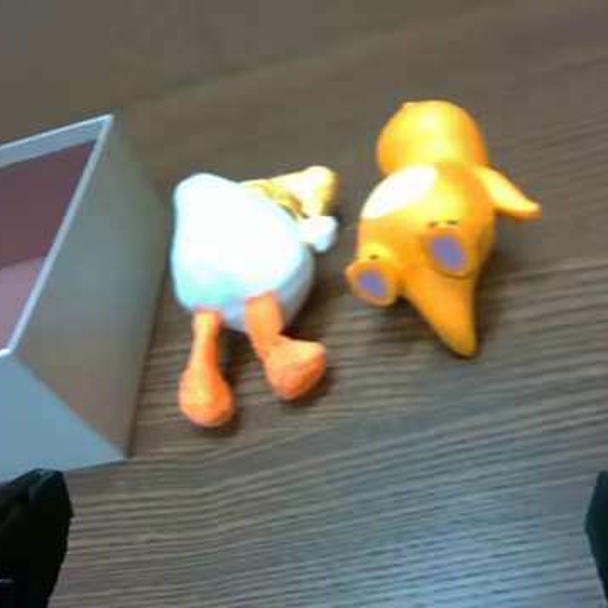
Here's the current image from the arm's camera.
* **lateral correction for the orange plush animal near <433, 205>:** right
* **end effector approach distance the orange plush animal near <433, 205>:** 0.163 m
